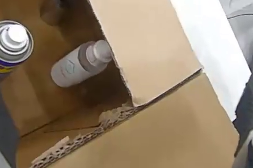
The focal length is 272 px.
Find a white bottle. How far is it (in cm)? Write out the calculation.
Pixel: (76, 65)
Edges: (74, 49), (89, 78)
Size in pixels = √((89 - 74)² + (78 - 49)²) = 33 px
Real size ≈ 3.7 cm
Distance from the camera = focal length · real size / size in pixels = 272 · 3.7 / 33 = 30.5 cm
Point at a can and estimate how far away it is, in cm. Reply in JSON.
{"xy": [6, 46], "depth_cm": 25.3}
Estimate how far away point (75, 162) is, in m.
0.201
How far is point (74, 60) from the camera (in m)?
0.313
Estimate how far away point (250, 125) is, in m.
0.096
